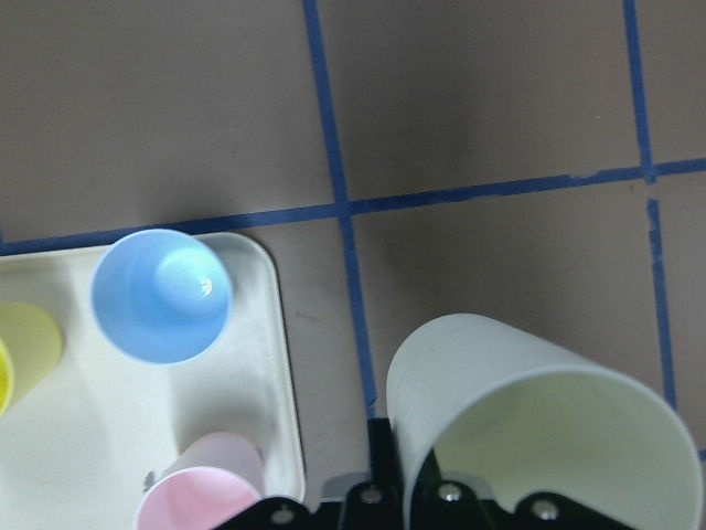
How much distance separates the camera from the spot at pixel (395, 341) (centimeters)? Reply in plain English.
The range from the camera to the spot at pixel (395, 341) is 38.5 centimeters.
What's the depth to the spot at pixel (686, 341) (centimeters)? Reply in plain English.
The spot at pixel (686, 341) lies at roughly 41.0 centimeters from the camera.
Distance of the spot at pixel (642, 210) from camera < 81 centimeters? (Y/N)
Y
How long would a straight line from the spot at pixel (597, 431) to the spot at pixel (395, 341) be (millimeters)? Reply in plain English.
Measured point to point, the spot at pixel (597, 431) and the spot at pixel (395, 341) are 213 millimeters apart.
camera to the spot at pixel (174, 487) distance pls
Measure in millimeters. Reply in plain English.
The spot at pixel (174, 487) lies at roughly 322 millimeters from the camera.
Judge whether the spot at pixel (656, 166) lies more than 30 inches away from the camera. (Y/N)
N
